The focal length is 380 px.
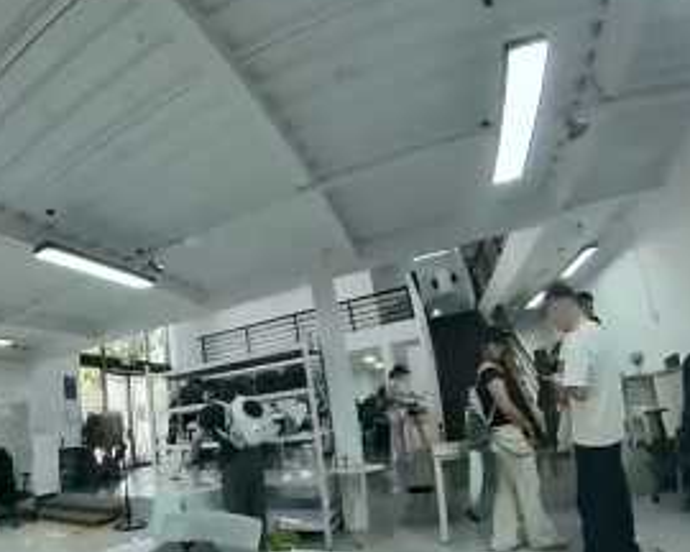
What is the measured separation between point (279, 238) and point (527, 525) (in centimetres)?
319.5

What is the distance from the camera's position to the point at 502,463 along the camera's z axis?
275.0 cm

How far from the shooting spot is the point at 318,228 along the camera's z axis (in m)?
3.813

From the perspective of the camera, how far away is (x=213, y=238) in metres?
3.484

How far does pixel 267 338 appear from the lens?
6141 millimetres

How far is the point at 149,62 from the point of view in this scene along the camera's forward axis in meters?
1.644

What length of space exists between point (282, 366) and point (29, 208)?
2721 mm

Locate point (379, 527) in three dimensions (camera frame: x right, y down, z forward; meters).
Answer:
(0.484, 2.359, 3.373)

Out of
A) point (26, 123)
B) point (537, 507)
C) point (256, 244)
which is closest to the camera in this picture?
point (26, 123)

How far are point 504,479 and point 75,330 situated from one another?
202.69 inches

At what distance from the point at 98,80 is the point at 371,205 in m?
2.504

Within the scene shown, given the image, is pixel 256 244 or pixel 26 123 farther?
pixel 256 244

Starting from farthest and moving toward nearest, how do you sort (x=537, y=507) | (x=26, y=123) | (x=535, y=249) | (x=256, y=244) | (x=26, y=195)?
(x=535, y=249) > (x=256, y=244) > (x=537, y=507) > (x=26, y=195) > (x=26, y=123)

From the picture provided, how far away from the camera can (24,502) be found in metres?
3.569

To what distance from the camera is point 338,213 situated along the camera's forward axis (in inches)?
143.53

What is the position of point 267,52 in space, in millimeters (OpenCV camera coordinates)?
(-312, -1115, 1838)

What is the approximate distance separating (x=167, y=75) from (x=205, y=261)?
2402mm

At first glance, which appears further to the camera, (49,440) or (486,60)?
(49,440)

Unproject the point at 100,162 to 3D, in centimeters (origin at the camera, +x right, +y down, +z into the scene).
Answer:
(-146.7, -79.6, 211.2)

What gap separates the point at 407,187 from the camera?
349.3 centimetres

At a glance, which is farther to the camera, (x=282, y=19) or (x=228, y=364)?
(x=228, y=364)

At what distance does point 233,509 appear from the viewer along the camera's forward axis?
2636mm

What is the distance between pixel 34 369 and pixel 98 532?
2814 millimetres
